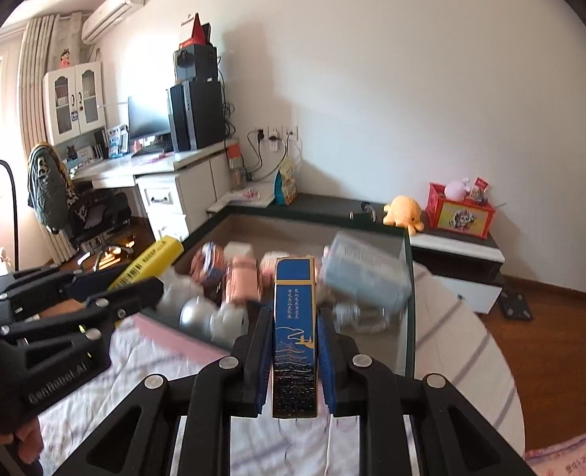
> Assess if the surface at [167, 351] is at a larger distance from the camera than the surface at [496, 285].
No
> Is the surface at [478, 300] nearer the camera than the surface at [396, 186] is?
Yes
> Report the depth value at the surface at [247, 55].
110.2 cm
> What is the depth value of the surface at [296, 425]?
15.8 cm
